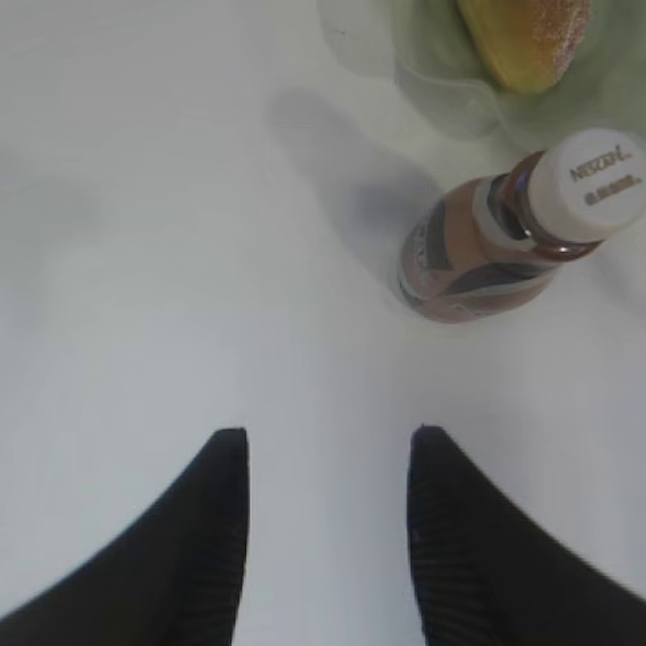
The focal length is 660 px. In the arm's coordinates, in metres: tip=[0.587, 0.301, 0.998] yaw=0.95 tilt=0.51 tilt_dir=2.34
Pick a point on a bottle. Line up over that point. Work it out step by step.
Bottle: pixel (497, 238)
Spot straight below the gripper: (278, 417)
Gap right in the picture ~ 0.071 m
Gap up in the picture ~ 0.069 m
Picture right, in the arm's axes = (cos(yaw), sin(yaw)) = (cos(0.95), sin(0.95)) = (0.582, 0.813)
Picture up, in the arm's axes = (-sin(yaw), cos(yaw)) = (-0.813, 0.582)
Move = gap right * picture right + gap up * picture up = 0.071 * (0.582, 0.813) + 0.069 * (-0.813, 0.582) = (-0.015, 0.098) m
Target = tip + move = (0.587, 0.301) + (-0.015, 0.098) = (0.572, 0.399) m
Distance to move = sqrt((-0.015)**2 + 0.098**2) = 0.099 m
Lined up before moving (within 0.02 m)? 0.099 >= 0.02, so no
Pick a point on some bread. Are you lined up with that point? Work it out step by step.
Bread: pixel (526, 39)
Spot straight below the gripper: (278, 417)
Gap right in the picture ~ 0.114 m
Gap up in the picture ~ 0.184 m
Picture right, in the arm's axes = (cos(yaw), sin(yaw)) = (cos(0.95), sin(0.95)) = (0.582, 0.813)
Picture up, in the arm's axes = (-sin(yaw), cos(yaw)) = (-0.813, 0.582)
Move = gap right * picture right + gap up * picture up = 0.114 * (0.582, 0.813) + 0.184 * (-0.813, 0.582) = (-0.083, 0.200) m
Target = tip + move = (0.587, 0.301) + (-0.083, 0.200) = (0.504, 0.501) m
Distance to move = sqrt((-0.083)**2 + 0.200**2) = 0.217 m
Lined up (within 0.02 m)? 0.217 >= 0.02, so no
